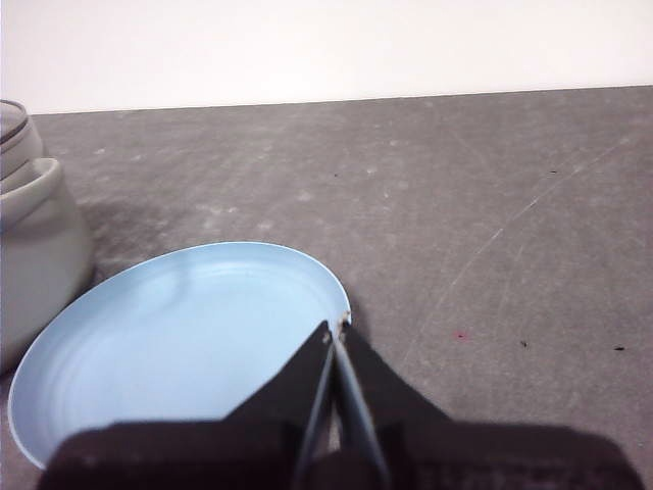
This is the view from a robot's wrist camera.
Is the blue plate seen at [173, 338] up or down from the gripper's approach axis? down
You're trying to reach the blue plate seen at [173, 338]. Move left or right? left
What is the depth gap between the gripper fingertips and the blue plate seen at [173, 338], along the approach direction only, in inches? 6.1
